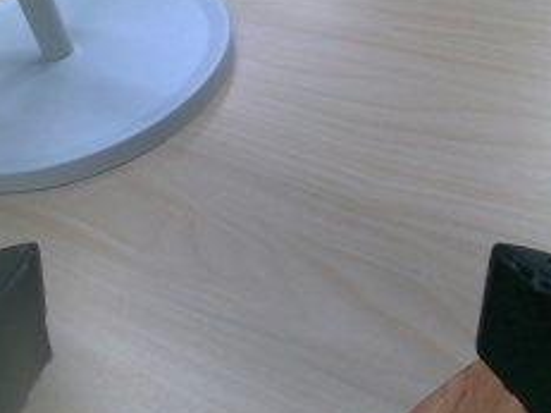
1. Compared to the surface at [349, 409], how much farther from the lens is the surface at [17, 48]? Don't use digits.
six inches
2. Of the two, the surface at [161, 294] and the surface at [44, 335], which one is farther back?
the surface at [161, 294]
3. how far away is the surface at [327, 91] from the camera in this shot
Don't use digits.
eleven inches
